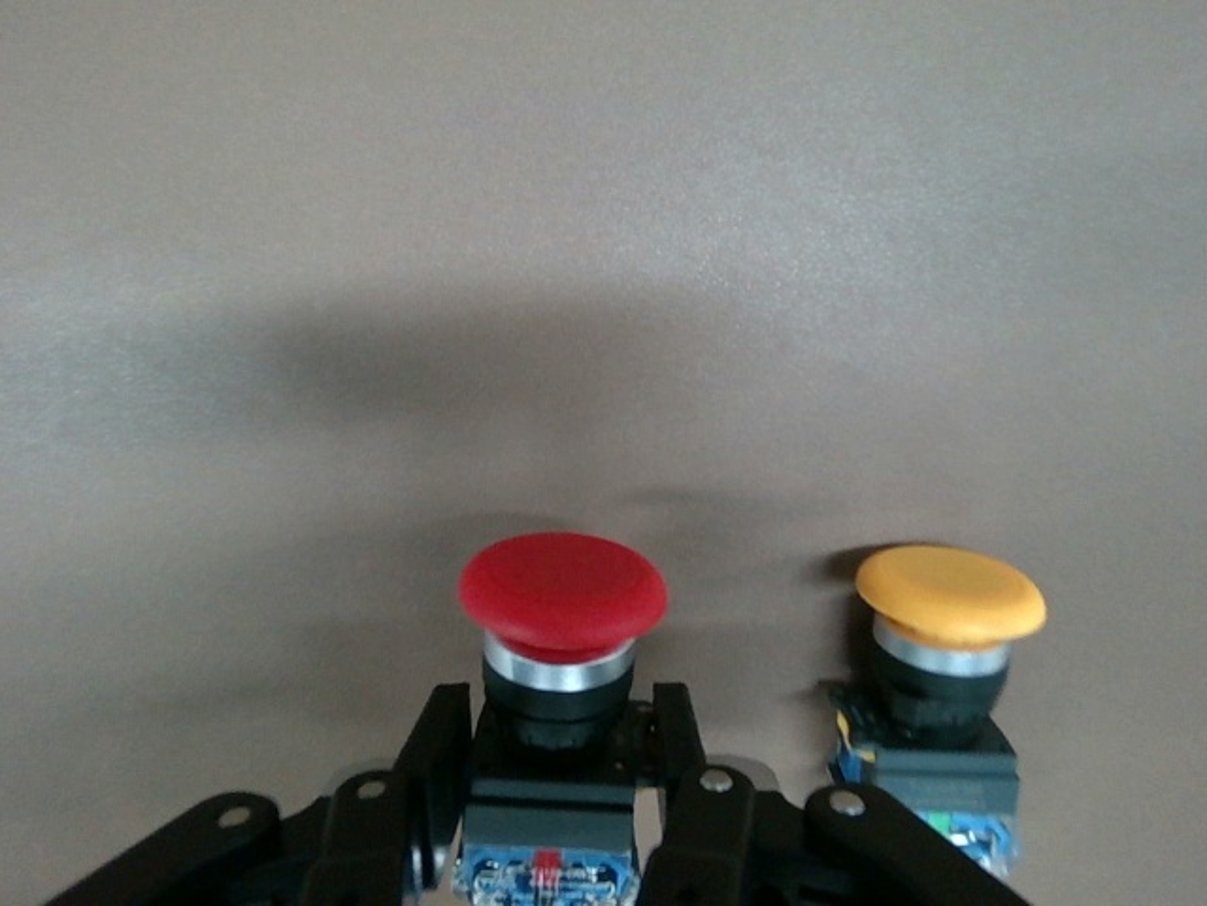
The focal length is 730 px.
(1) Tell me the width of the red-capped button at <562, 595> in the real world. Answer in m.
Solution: Approximately 0.040 m.
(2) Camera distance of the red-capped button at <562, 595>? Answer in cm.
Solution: Approximately 13.9 cm.
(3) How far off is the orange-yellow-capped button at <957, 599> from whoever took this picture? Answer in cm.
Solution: Approximately 15.9 cm.
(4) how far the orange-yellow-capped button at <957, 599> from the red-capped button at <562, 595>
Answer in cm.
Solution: Approximately 8.8 cm.
